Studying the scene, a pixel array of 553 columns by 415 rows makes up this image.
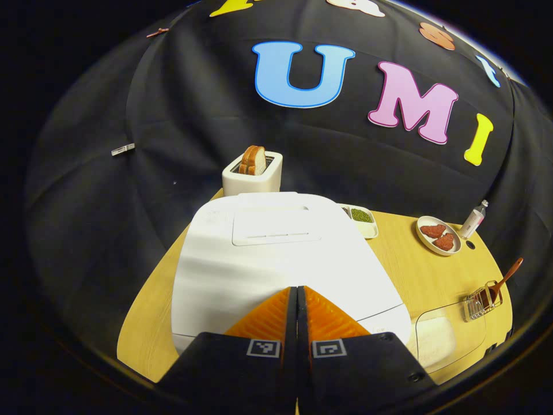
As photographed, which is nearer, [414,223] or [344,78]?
[344,78]

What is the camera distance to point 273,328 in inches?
3.51

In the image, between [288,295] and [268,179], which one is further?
[268,179]

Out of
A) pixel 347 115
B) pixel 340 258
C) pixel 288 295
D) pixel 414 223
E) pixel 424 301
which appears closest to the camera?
pixel 288 295

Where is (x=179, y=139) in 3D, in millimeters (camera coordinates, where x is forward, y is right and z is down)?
(587, -374, -290)

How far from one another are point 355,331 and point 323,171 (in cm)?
59.8

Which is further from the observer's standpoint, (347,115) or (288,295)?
(347,115)

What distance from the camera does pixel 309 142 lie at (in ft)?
1.858

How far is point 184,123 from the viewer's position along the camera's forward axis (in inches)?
21.63

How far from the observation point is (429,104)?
36.6cm

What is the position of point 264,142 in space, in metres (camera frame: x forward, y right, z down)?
(0.586, -0.046, -0.250)

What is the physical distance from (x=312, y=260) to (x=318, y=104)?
0.524m

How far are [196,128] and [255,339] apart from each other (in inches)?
27.25

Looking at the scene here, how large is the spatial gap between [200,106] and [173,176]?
33.7 centimetres

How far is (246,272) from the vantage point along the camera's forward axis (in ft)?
0.597

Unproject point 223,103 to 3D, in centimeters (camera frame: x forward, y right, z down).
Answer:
(50.7, -18.5, -39.2)

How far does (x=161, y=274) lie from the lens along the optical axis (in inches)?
13.62

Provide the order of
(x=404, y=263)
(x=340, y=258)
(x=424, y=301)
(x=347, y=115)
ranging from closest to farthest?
(x=340, y=258), (x=424, y=301), (x=404, y=263), (x=347, y=115)

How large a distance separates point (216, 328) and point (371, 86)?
71.3 cm

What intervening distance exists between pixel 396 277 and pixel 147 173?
96.5cm

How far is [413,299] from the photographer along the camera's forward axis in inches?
11.40

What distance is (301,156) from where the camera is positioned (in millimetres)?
599

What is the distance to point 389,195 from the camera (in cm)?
62.8
